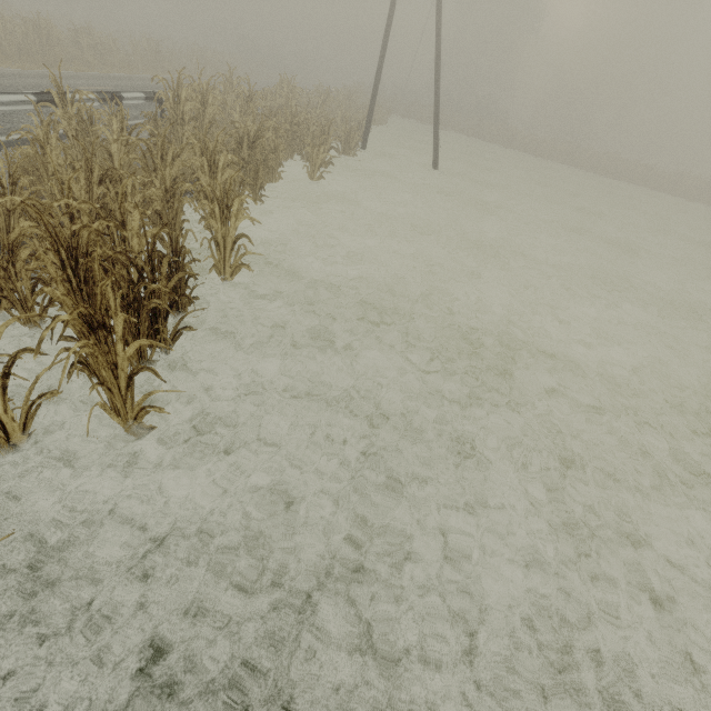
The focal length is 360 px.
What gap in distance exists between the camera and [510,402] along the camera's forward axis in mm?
5383

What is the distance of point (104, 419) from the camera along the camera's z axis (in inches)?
146

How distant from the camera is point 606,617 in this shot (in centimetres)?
326

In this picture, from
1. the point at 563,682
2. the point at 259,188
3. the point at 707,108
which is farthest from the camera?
the point at 707,108

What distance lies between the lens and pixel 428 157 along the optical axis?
2422 centimetres

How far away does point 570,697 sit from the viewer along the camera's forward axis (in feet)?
9.00

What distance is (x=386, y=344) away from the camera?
19.2ft

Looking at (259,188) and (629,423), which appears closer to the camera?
(629,423)

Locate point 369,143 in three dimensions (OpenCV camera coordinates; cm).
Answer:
(92, -1407, 2364)

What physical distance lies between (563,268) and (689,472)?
7.63 metres

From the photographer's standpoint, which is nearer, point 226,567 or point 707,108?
point 226,567

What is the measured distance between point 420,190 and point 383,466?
14.2 metres

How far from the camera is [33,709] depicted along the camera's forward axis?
2.12 metres

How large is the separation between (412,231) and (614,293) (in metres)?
6.07

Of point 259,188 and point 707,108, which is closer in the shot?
point 259,188

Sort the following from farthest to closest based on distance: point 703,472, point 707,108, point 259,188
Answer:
point 707,108, point 259,188, point 703,472

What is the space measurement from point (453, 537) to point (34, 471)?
154 inches

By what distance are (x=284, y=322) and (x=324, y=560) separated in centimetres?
358

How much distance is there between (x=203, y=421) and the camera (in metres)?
3.94

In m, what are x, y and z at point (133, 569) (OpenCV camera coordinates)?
(-1.72, 1.66, 2.76)

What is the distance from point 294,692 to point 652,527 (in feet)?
14.0

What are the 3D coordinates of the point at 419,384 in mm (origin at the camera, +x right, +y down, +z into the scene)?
(941, 434, 5238)
